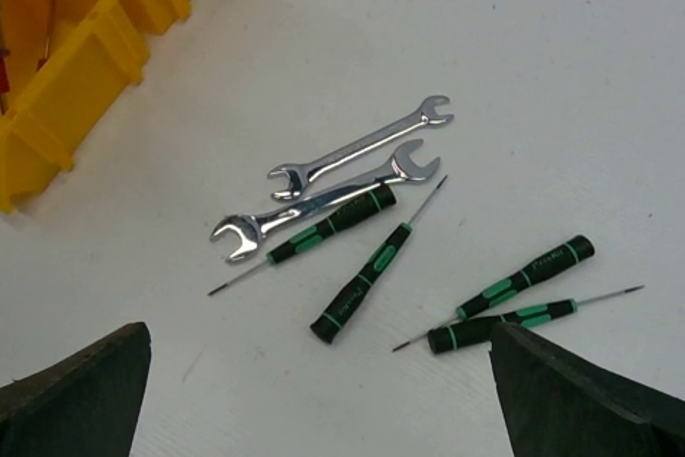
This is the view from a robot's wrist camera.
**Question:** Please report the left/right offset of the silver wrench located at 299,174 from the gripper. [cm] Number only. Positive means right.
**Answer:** -1.4

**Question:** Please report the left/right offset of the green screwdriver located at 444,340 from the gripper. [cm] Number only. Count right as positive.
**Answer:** 7.9

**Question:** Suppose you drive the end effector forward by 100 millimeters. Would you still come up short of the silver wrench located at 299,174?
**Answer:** yep

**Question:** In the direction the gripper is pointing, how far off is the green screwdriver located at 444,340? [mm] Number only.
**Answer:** 116

